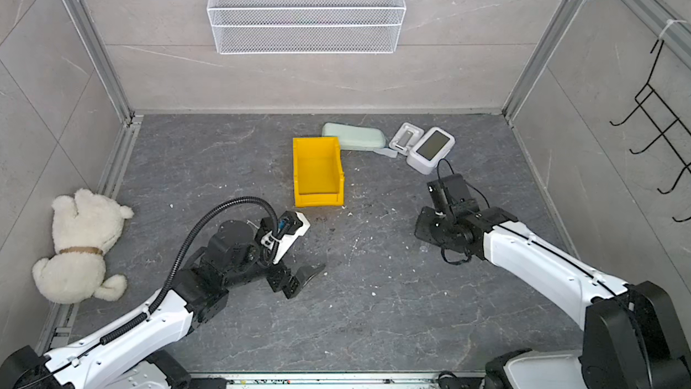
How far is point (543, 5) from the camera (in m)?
1.004
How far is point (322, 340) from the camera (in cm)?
82.3
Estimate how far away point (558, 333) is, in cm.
83.4
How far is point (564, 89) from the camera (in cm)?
105.1
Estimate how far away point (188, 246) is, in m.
0.582
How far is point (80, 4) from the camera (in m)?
0.970
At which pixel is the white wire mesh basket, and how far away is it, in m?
(243, 24), 1.023 m
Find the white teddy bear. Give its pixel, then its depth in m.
(86, 223), 0.886 m
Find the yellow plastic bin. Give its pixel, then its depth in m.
(317, 167), 1.137 m
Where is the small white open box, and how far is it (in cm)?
(403, 141), 114.4 cm
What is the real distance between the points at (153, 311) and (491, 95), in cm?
111.9
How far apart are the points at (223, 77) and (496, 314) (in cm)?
90.6
